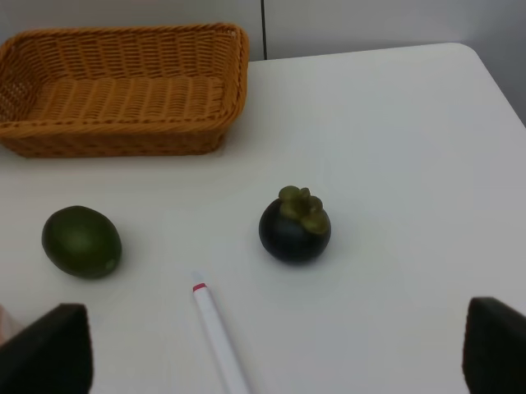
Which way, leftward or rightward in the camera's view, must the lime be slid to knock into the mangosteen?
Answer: rightward
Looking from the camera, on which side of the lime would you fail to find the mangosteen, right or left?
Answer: left
